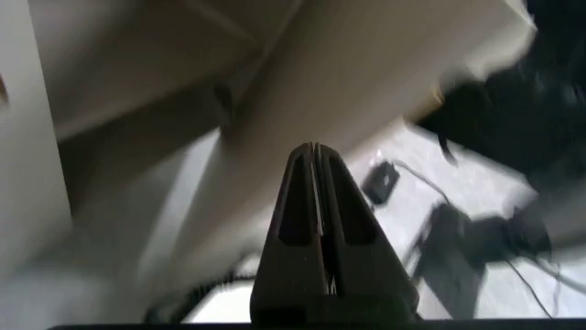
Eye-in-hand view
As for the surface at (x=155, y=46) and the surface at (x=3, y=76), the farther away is the surface at (x=155, y=46).
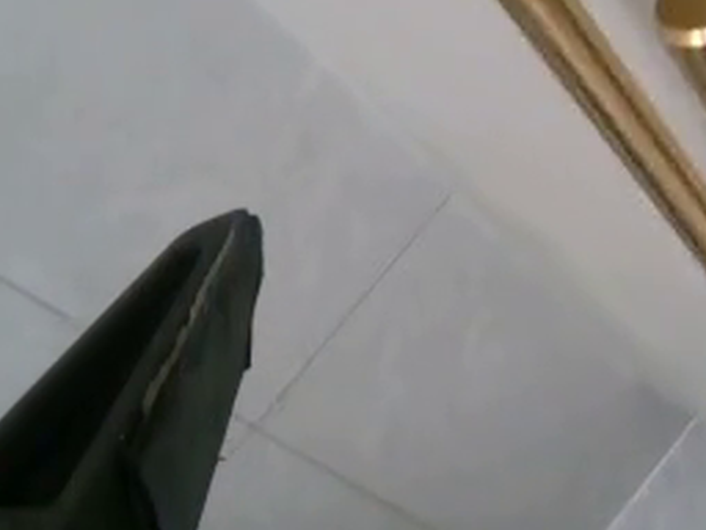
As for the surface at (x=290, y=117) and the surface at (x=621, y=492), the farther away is the surface at (x=621, y=492).
